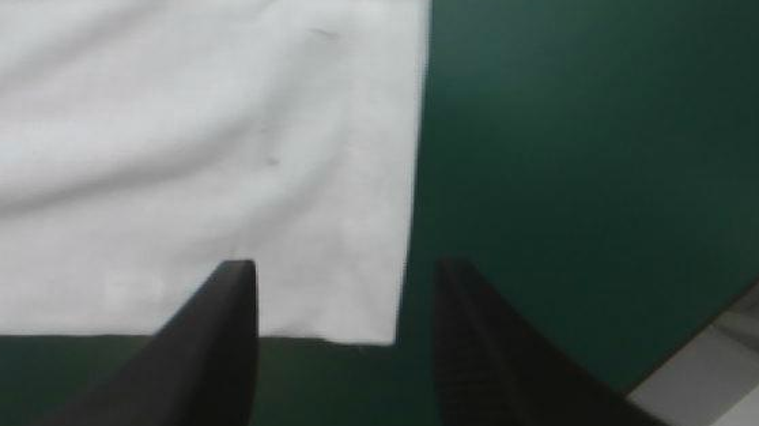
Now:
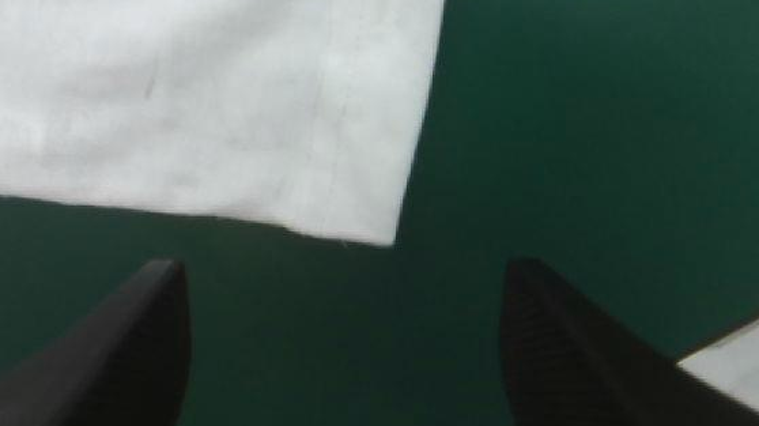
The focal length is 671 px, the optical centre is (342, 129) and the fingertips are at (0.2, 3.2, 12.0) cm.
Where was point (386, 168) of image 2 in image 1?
[386, 290]
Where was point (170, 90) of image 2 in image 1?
[246, 251]
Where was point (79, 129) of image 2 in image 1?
[187, 283]
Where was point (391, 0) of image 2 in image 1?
[383, 184]
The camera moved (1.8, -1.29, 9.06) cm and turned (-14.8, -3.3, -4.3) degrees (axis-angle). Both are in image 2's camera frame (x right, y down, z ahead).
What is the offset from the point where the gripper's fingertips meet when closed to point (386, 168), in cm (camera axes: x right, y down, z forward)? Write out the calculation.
In image 1: (386, 290)
Lens distortion: small
Corrected for the turn = (386, 290) rotated by (14.8, 3.3, 4.3) degrees = (418, 118)
Disparity in y = 118 − 168 = -50 px
Pixels from centre = 118 − 129 = -11 px
Depth = (focal length × move down − pixels from centre × move ahead) ÷ disparity = (671 × (-1.29) − (-11) × 9.06) ÷ (-50) = (-865.59 − (-99.66)) ÷ (-50) = -765.93 ÷ (-50) = 15.3 cm
Right of the camera = (x − centre x) × depth ÷ focal length = (386 − 342) × 15.3 ÷ 671 = 1.0 cm
Down from the camera = (y − centre y) × depth ÷ focal length = (168 − 129) × 15.3 ÷ 671 = 0.9 cm
From the fingertips = (right, down, depth) − fingertips = (1.0, 0.9, 15.3) − (0.2, 3.2, 12.0) = (0.8, -2.3, 3.3) cm
Is that point where the fingertips would close? no
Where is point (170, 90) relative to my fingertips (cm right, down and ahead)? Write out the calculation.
In image 1: (246, 251)
Lens distortion: small
Corrected for the turn = (246, 251) rotated by (14.8, 3.3, 4.3) degrees = (284, 70)
Disparity in x = 284 − 170 = 114 px
Pixels from centre = 284 − 342 = -58 px
Depth = (focal length × move right − pixels from centre × move ahead) ÷ disparity = (671 × 1.8 − (-58) × 9.06) ÷ 114 = (1207.8 − (-525.48)) ÷ 114 = 1733.28 ÷ 114 = 15.2 cm
Right of the camera = (x − centre x) × depth ÷ focal length = (170 − 342) × 15.2 ÷ 671 = -3.9 cm
Down from the camera = (y − centre y) × depth ÷ focal length = (90 − 129) × 15.2 ÷ 671 = -0.9 cm
From the fingertips = (right, down, depth) − fingertips = (-3.9, -0.9, 15.2) − (0.2, 3.2, 12.0) = (-4.1, -4.1, 3.2) cm
Is that point where the fingertips would close? no
